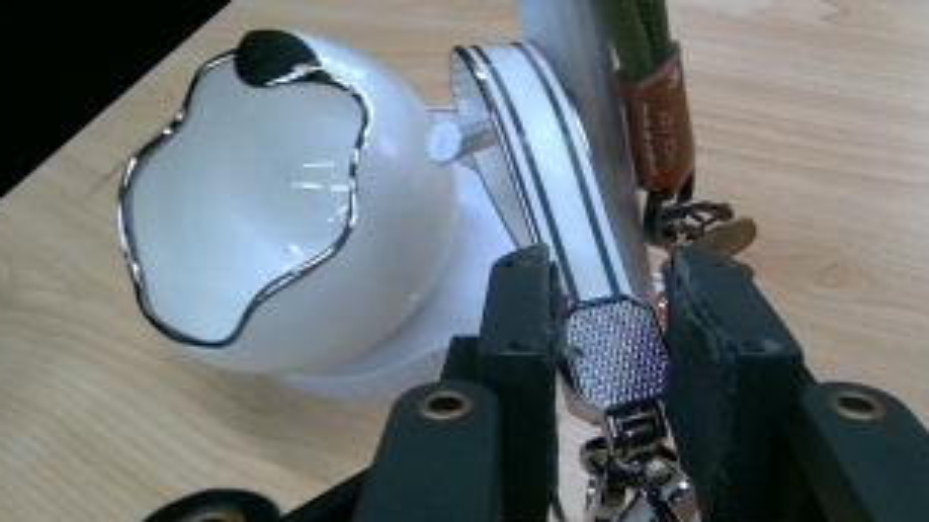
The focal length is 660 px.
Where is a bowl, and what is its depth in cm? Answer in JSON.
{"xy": [271, 223], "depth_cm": 30.5}
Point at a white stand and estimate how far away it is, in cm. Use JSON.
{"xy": [563, 71], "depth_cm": 14.2}
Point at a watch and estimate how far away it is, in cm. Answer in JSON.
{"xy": [614, 356], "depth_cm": 10.0}
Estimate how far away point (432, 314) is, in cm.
28.2
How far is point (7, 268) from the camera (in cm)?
39.8
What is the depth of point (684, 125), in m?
0.164
